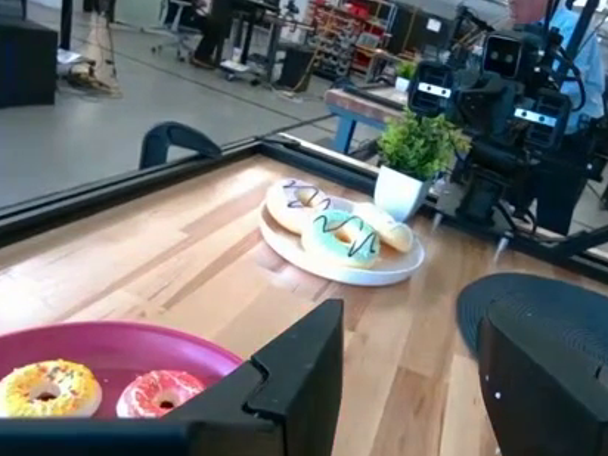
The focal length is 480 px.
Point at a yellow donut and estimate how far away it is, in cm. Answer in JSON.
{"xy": [396, 233], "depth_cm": 54.3}
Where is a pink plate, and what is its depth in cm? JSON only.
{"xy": [124, 349], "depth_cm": 29.8}
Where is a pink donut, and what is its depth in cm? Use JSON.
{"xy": [160, 388], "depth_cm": 27.2}
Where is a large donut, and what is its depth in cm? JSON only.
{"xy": [52, 388], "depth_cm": 24.9}
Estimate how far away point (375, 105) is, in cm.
191.0
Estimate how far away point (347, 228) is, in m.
0.516
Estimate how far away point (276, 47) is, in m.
4.764
